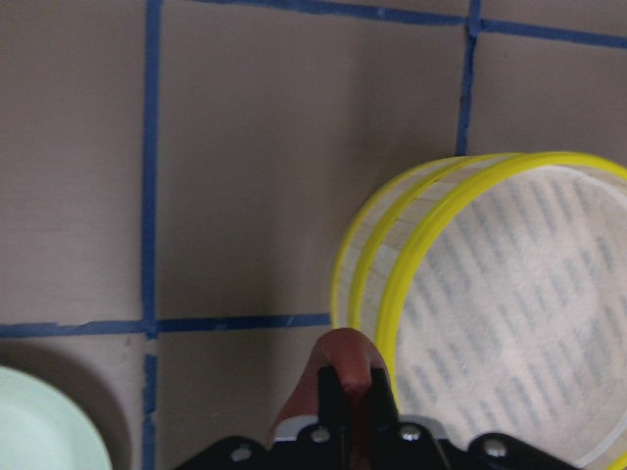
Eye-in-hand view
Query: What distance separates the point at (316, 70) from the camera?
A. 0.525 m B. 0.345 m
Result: B
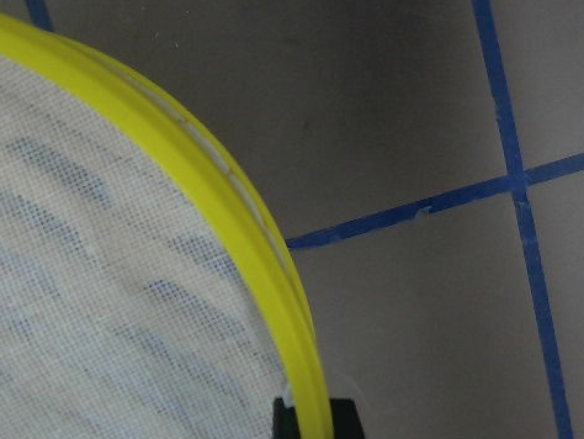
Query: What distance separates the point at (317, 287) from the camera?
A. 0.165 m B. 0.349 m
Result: B
